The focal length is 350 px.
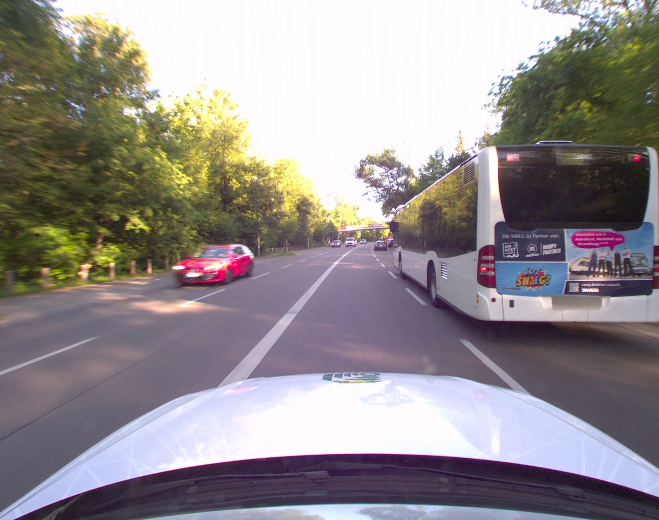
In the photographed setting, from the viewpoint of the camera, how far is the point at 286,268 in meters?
20.3

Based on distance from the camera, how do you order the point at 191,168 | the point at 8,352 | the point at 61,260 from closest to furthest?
1. the point at 8,352
2. the point at 61,260
3. the point at 191,168

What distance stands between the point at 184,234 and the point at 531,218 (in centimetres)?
2355

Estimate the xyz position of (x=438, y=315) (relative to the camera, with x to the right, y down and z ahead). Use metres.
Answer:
(2.18, 1.09, 7.01)

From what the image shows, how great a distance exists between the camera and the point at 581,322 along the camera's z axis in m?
4.14

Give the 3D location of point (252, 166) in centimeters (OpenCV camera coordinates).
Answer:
(-763, -931, 3544)

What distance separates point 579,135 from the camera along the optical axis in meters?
4.04

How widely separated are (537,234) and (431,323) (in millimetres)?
2873

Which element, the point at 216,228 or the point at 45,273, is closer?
the point at 45,273

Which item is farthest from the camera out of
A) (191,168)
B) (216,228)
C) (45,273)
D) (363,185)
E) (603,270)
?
(363,185)

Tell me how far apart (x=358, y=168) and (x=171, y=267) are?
39.0 metres

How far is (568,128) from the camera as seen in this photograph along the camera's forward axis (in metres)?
4.42

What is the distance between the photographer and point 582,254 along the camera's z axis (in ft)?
13.5

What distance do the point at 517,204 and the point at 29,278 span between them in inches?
767

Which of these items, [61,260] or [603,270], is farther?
[61,260]

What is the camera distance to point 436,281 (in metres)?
7.81

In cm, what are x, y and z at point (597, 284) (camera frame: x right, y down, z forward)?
(324, 28, 413)

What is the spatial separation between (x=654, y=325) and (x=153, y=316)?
28.1 feet

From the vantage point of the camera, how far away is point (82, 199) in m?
16.2

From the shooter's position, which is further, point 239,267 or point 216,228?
point 216,228

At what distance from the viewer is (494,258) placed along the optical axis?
4379mm

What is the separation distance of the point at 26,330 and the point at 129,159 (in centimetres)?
1242

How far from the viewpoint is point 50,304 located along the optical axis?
1005 cm
